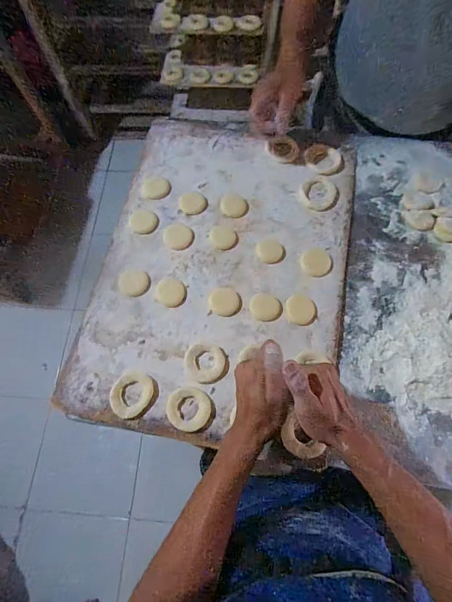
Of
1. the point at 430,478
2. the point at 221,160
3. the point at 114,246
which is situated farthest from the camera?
the point at 221,160

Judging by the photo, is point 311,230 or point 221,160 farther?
point 221,160

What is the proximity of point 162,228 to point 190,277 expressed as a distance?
11.0 cm

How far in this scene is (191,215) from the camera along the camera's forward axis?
0.63 meters

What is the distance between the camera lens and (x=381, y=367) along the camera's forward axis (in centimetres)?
52.8

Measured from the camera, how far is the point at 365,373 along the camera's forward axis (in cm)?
52.7

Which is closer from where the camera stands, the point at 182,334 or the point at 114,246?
the point at 182,334

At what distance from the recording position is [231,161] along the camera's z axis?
66.8 cm

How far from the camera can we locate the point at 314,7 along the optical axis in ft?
2.12

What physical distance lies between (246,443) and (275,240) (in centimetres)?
35.3

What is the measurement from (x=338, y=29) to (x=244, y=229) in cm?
44.3

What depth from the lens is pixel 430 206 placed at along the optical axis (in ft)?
2.06

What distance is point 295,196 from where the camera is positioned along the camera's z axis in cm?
63.8

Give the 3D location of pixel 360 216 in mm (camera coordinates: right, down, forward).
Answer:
(248, -156, 629)

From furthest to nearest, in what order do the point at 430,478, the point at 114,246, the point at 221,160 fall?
1. the point at 221,160
2. the point at 114,246
3. the point at 430,478

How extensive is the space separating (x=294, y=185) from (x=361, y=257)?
18.8 centimetres

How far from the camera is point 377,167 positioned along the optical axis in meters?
0.67

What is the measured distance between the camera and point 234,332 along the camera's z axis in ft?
1.80

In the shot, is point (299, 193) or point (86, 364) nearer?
point (86, 364)

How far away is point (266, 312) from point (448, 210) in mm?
391

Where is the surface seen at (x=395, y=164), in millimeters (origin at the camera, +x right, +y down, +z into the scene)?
(336, -271, 674)

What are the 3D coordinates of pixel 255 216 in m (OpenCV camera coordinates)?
(0.055, -0.155, 0.621)

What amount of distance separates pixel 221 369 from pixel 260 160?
0.42 meters
